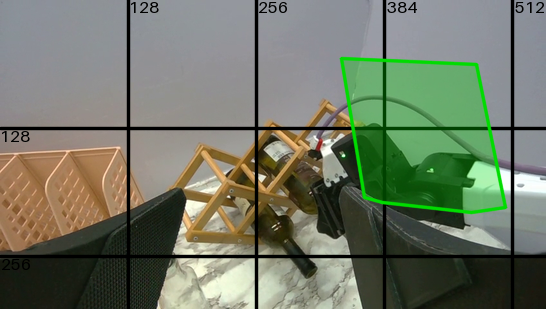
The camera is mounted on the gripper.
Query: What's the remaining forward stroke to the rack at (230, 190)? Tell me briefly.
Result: Around 0.168 m forward.
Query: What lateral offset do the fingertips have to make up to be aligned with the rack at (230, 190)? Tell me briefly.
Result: It's 0.064 m to the left.
